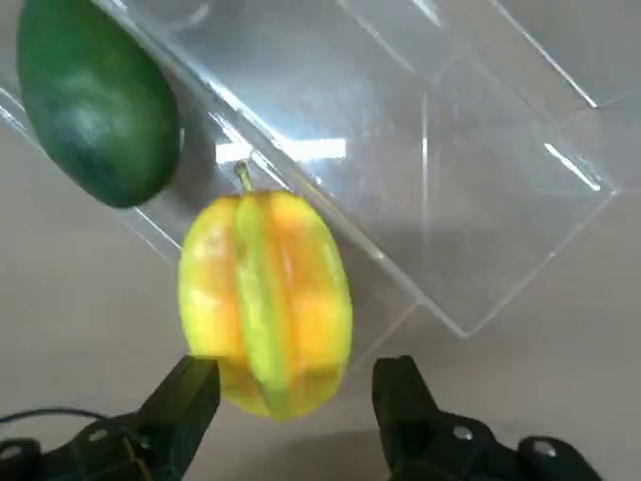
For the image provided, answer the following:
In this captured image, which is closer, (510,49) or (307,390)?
(307,390)

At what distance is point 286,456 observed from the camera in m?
0.254

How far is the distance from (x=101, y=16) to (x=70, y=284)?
0.161 m

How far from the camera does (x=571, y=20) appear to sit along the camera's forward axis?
0.217 m

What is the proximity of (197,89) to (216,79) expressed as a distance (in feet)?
0.041

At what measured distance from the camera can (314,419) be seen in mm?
250

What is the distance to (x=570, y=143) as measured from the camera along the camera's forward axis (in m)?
0.225

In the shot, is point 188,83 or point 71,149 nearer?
point 71,149

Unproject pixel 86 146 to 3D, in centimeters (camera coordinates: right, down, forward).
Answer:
(-9.2, -3.8, 15.0)

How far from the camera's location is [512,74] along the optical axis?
0.724 ft

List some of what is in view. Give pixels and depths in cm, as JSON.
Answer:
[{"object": "green fruit", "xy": [96, 95], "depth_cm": 14.6}]

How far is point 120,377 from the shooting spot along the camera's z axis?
249 millimetres

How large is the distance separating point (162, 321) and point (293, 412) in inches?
4.78

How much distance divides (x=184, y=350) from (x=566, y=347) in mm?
241

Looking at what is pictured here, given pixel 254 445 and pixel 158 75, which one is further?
pixel 254 445

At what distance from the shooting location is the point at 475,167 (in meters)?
0.228

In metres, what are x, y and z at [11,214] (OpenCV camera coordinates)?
(-0.191, -0.018, 0.235)

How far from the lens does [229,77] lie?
0.729ft
